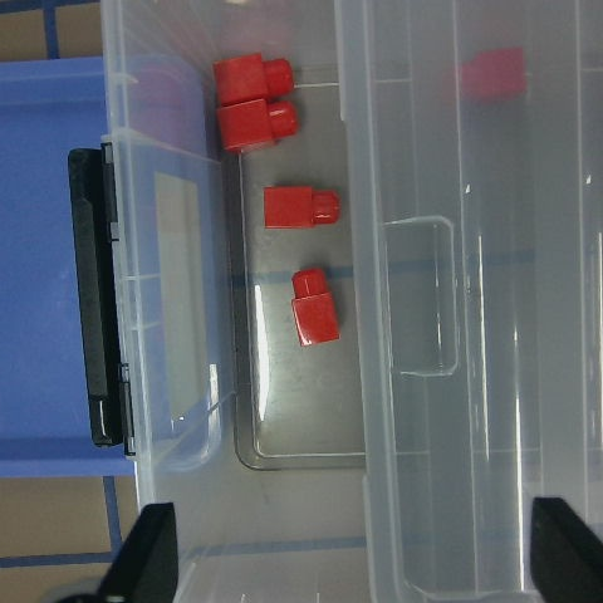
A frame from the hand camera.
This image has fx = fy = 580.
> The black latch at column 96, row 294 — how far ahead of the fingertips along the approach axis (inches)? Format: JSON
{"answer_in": 7.2}
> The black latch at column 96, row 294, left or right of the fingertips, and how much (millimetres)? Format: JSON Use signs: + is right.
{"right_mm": -135}
